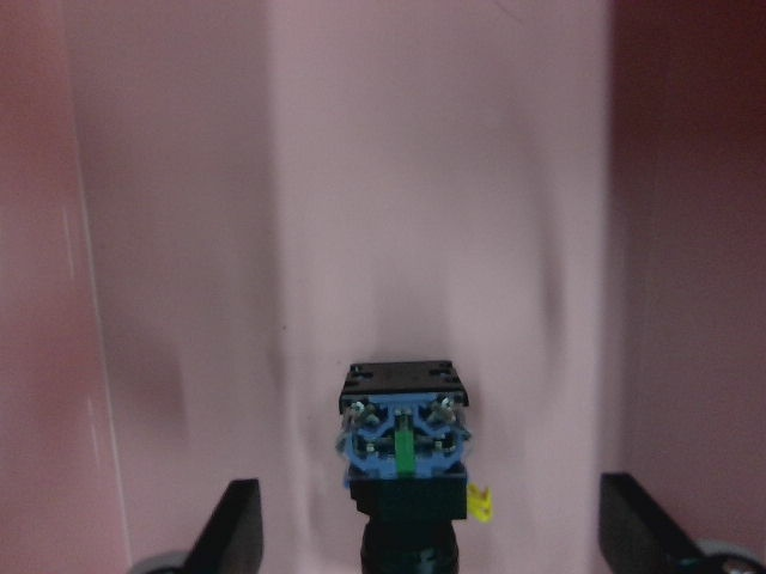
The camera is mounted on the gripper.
**Give the distance from the end effector fingertips to the button at pixel (x=436, y=526). [m]**
0.010 meters

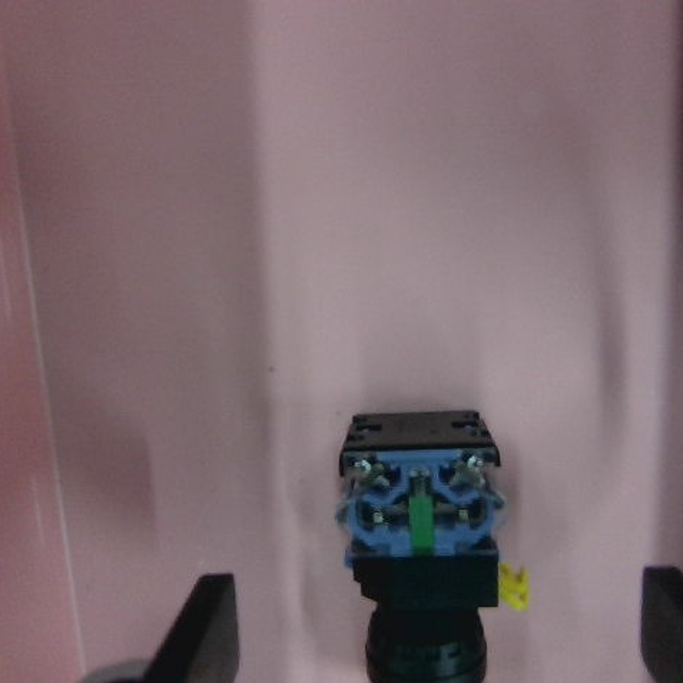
**Give the distance from the end effector fingertips to the button at pixel (x=420, y=530).
a: 0.050 meters
b: 0.024 meters**
b: 0.024 meters

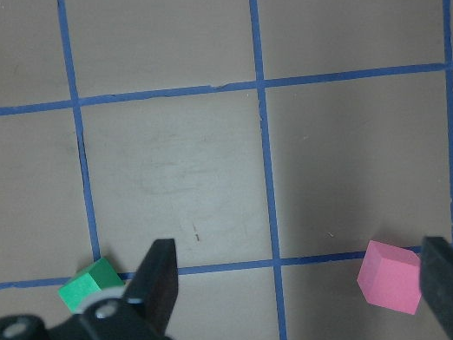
**Give the distance from the end effector fingertips to the pink cube at pixel (x=390, y=277).
a: 1.330 meters
b: 0.354 meters
c: 0.686 meters
d: 0.183 meters**
b: 0.354 meters

